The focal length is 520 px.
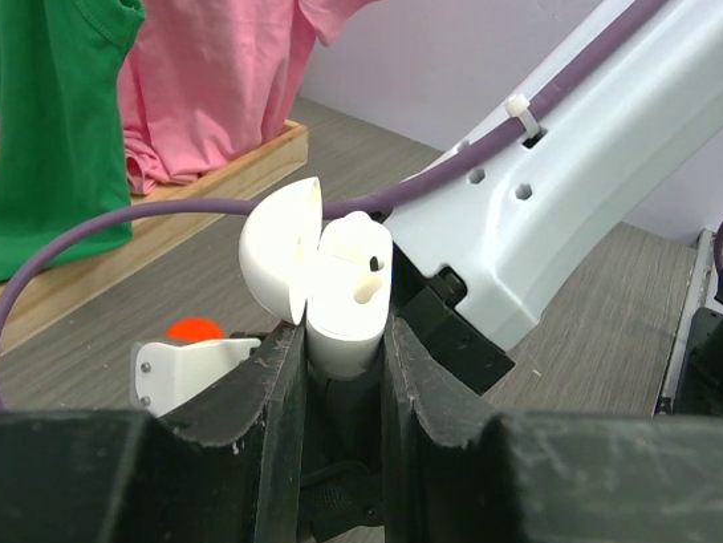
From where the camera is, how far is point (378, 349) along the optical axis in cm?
13.0

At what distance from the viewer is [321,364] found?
0.13m

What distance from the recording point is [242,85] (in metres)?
0.57

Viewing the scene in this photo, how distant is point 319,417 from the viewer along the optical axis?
7.43 inches

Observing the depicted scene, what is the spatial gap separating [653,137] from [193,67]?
540 mm

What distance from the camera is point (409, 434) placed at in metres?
0.08

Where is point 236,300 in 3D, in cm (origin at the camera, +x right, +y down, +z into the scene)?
(-11.7, 2.7, 48.4)

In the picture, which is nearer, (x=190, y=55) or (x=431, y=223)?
(x=431, y=223)

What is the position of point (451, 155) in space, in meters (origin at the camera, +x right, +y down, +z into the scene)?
(0.033, -0.042, 0.192)

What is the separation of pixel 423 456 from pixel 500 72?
2.568 feet

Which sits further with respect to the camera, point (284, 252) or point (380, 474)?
point (380, 474)

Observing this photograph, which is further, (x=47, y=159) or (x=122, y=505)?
(x=47, y=159)

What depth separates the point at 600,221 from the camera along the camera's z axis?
0.598ft

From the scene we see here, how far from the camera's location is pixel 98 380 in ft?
1.28

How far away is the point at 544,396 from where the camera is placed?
1.453 ft

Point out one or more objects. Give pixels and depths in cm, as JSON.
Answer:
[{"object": "white charging case", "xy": [346, 310], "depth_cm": 12.7}]

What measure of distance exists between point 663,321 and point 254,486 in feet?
1.90

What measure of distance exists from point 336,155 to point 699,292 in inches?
19.16
